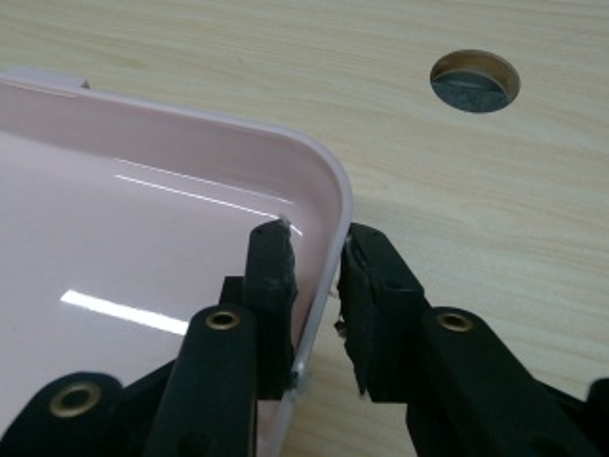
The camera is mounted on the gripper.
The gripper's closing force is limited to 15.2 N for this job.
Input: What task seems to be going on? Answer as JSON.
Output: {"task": "gripping the rim of a plastic container"}
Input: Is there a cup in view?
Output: No, there is no cup in view.
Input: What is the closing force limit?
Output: The closing force limit is 15.2 N.
Input: From this vantage point, how far off is the point at 501,235 (centimetres)?
Output: 20
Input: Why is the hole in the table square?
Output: The hole in the table is actually round, not square.
